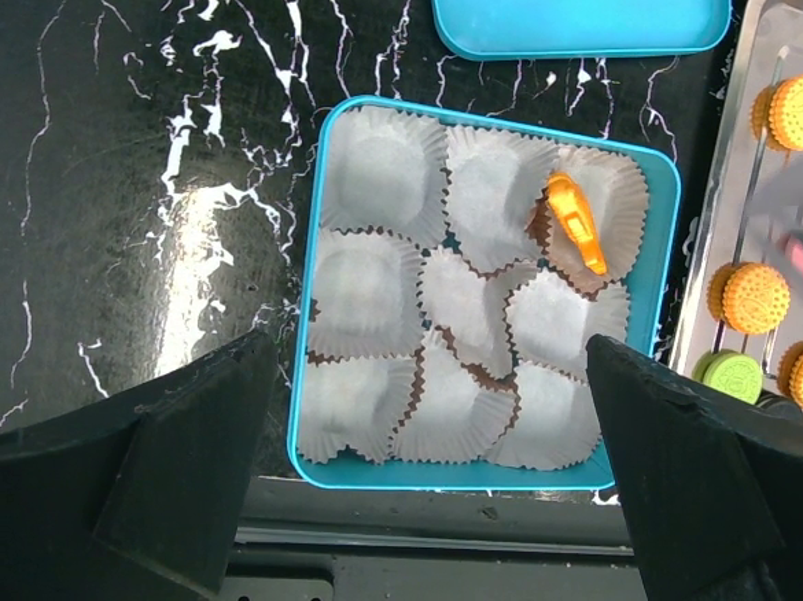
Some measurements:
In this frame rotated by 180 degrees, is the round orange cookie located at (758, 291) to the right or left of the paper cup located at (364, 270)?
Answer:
left
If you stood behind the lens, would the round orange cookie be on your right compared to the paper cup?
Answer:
yes
